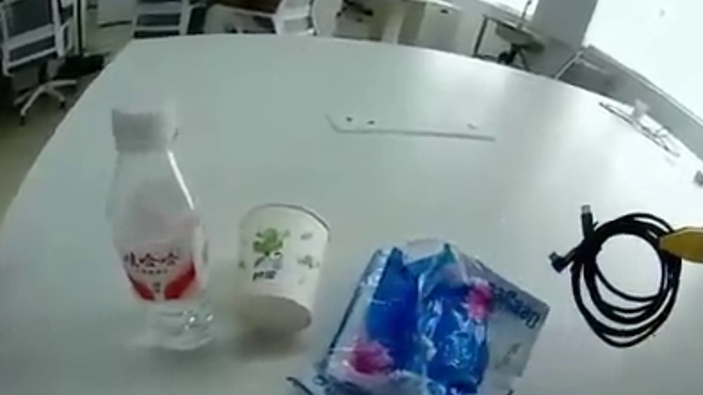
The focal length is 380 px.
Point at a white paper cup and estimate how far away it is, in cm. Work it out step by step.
Location: (283, 239)
Endpoints: (276, 334), (286, 206)
Size in the image = √((286 - 276)² + (334 - 206)²) = 128 px
True size ≈ 9.3 cm
Distance = focal length · true size / size in the image = 380 · 9.3 / 128 = 27.6 cm
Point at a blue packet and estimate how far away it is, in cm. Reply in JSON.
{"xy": [410, 346], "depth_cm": 23.5}
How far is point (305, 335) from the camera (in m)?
0.271
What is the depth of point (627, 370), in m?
0.304
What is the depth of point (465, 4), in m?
3.492
